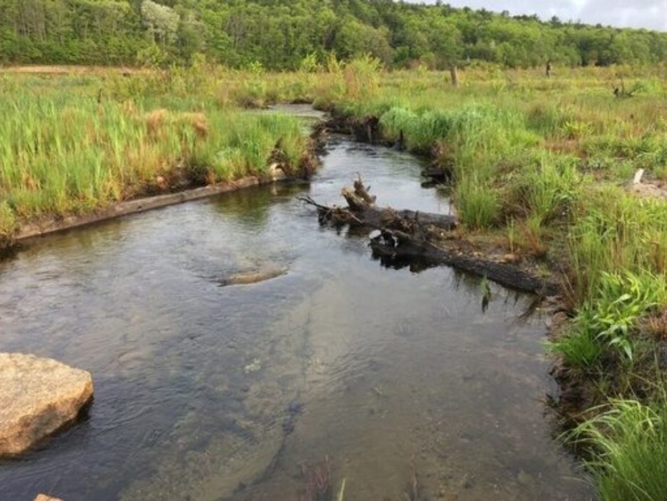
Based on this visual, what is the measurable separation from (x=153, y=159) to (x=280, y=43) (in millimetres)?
66220

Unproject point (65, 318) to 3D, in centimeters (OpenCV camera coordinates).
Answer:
(-282, 72, 593)

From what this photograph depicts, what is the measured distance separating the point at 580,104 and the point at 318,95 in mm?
12357

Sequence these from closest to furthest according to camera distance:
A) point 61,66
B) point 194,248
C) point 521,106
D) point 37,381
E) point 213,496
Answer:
point 213,496, point 37,381, point 194,248, point 521,106, point 61,66

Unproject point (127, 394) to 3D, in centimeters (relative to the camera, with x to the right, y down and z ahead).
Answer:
(-171, 119, 464)

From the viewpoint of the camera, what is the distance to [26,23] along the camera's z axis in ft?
212

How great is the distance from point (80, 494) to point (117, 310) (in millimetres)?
2767

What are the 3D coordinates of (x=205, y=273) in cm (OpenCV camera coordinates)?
(-163, 29, 711)

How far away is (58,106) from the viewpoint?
11271 mm

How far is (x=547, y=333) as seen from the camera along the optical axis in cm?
554

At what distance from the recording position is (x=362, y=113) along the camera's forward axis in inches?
732

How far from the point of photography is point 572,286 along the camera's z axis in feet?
18.4

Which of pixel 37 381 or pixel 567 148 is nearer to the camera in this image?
pixel 37 381

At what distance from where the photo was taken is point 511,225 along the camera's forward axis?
7151mm

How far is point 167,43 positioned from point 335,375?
59023mm

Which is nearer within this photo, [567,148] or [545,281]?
[545,281]

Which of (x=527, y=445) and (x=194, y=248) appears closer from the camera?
(x=527, y=445)

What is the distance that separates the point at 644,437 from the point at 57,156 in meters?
9.23

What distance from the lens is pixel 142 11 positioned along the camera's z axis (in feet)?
229

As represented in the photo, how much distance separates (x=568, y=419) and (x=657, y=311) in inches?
44.9

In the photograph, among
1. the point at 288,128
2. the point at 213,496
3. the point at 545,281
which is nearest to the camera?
the point at 213,496

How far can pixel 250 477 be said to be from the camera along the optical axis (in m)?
3.73

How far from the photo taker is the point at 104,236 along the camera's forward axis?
28.5ft
